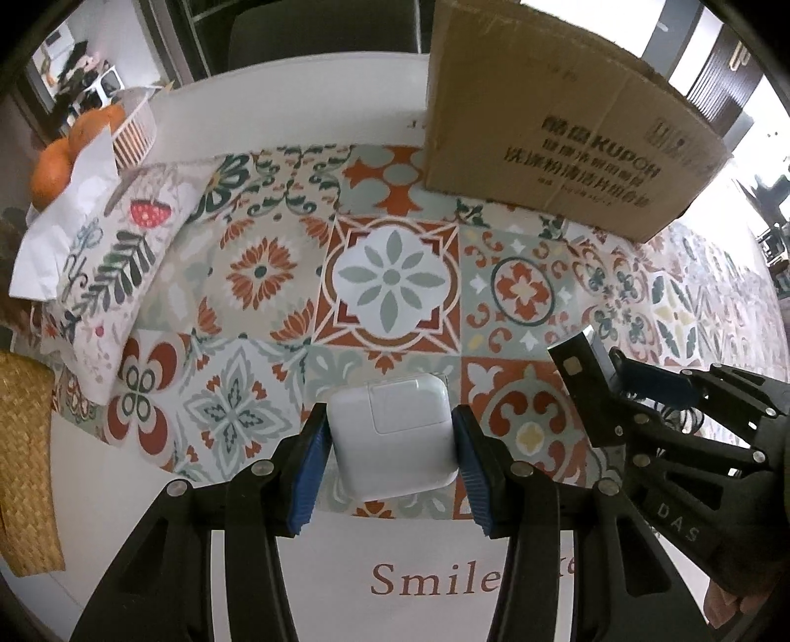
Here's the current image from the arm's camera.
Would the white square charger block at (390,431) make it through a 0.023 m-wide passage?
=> No.
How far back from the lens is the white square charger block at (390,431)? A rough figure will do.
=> Looks like 10 cm.
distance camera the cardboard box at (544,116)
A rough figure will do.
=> Roughly 13 cm from the viewpoint.
